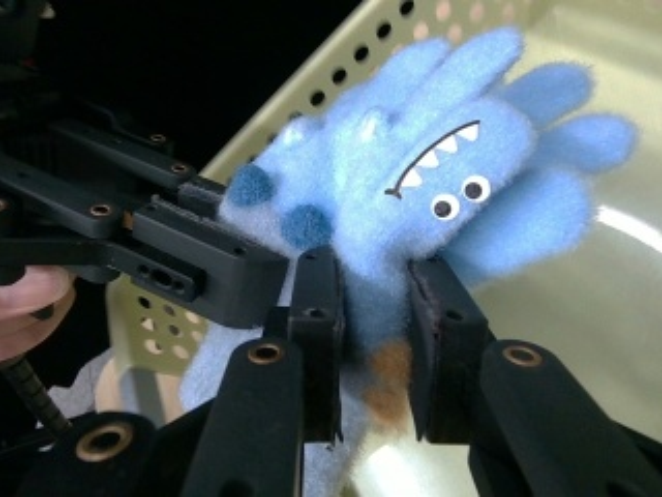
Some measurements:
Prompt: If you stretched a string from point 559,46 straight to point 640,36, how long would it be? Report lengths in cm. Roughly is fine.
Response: 4 centimeters.

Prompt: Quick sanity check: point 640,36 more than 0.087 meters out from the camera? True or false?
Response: True.

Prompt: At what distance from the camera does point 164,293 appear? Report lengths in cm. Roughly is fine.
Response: 11 centimeters.

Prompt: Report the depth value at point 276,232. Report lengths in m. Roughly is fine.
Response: 0.12 meters.

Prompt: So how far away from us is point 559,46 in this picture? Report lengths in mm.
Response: 241 millimeters.

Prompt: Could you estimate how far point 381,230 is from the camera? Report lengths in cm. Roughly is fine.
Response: 9 centimeters.

